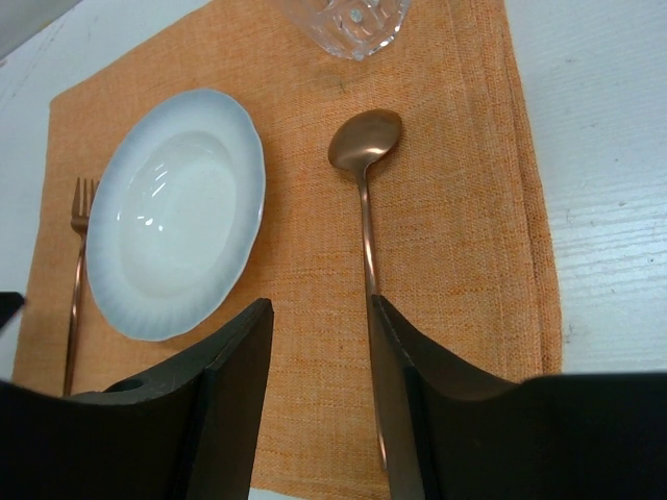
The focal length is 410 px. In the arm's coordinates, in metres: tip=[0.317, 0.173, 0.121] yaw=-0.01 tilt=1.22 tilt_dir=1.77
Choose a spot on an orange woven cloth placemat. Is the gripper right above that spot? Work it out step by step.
Orange woven cloth placemat: at (449, 241)
Going straight down, the gripper lands at: (406, 328)
Gap right in the picture ≈ 0.028 m
Gap up in the picture ≈ 0.044 m
Picture right, in the arm's axes = (cos(yaw), sin(yaw)) = (cos(-0.01), sin(-0.01)) = (1.000, -0.010)
Picture up, in the arm's axes = (-sin(yaw), cos(yaw)) = (0.010, 1.000)
Move = gap right * picture right + gap up * picture up = 0.028 * (1.000, -0.010) + 0.044 * (0.010, 1.000) = (0.028, 0.044) m
Target = tip + move = (0.317, 0.173) + (0.028, 0.044) = (0.345, 0.217) m
Length of the move = sqrt(0.028^2 + 0.044^2) = 0.052 m
Lined up (within 0.02 m)? 0.052 >= 0.02, so no
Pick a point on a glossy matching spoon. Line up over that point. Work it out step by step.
Glossy matching spoon: at (366, 142)
Going straight down, the gripper lands at: (406, 328)
Gap right in the picture ≈ -0.011 m
Gap up in the picture ≈ 0.106 m
Picture right, in the arm's axes = (cos(yaw), sin(yaw)) = (cos(-0.01), sin(-0.01)) = (1.000, -0.010)
Picture up, in the arm's axes = (-sin(yaw), cos(yaw)) = (0.010, 1.000)
Move = gap right * picture right + gap up * picture up = -0.011 * (1.000, -0.010) + 0.106 * (0.010, 1.000) = (-0.010, 0.106) m
Target = tip + move = (0.317, 0.173) + (-0.010, 0.106) = (0.307, 0.279) m
Length of the move = sqrt((-0.010)^2 + 0.106^2) = 0.106 m
Lined up already (within 0.02 m)? 0.106 >= 0.02, so no
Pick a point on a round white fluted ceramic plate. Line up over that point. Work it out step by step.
Round white fluted ceramic plate: at (177, 208)
Going straight down, the gripper lands at: (406, 328)
Gap right in the picture ≈ -0.178 m
Gap up in the picture ≈ 0.103 m
Picture right, in the arm's axes = (cos(yaw), sin(yaw)) = (cos(-0.01), sin(-0.01)) = (1.000, -0.010)
Picture up, in the arm's axes = (-sin(yaw), cos(yaw)) = (0.010, 1.000)
Move = gap right * picture right + gap up * picture up = -0.178 * (1.000, -0.010) + 0.103 * (0.010, 1.000) = (-0.177, 0.105) m
Target = tip + move = (0.317, 0.173) + (-0.177, 0.105) = (0.140, 0.278) m
Length of the move = sqrt((-0.177)^2 + 0.105^2) = 0.206 m
Lined up already (within 0.02 m)? 0.206 >= 0.02, so no
